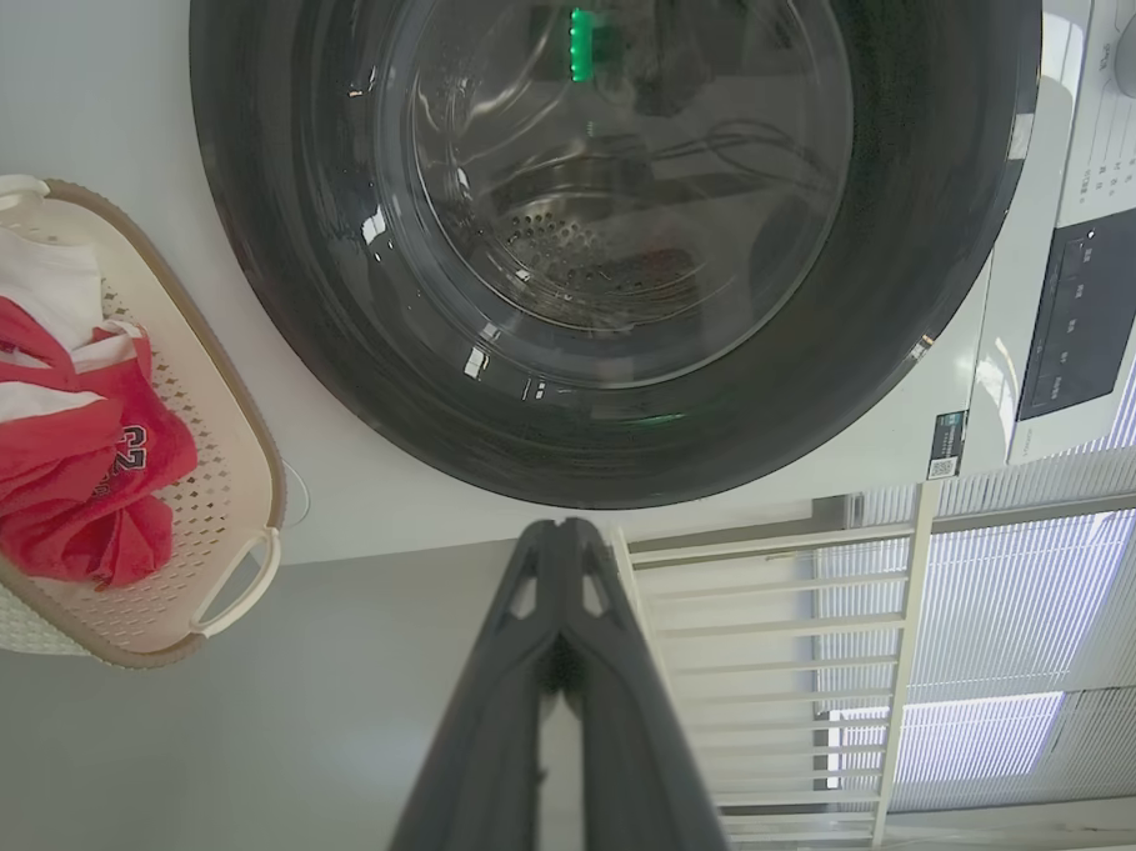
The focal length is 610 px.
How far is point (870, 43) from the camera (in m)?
0.31
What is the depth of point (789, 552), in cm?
161.6
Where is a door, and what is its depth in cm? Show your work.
Position in the image: (881, 314)
Opposite edges: (236, 254), (987, 254)
Size in the image = 987 - 236 = 751 px
True size ≈ 45.3 cm
Distance from the camera = focal length · true size / size in the image = 610 · 45.3 / 751 = 36.8 cm
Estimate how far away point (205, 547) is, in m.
0.46
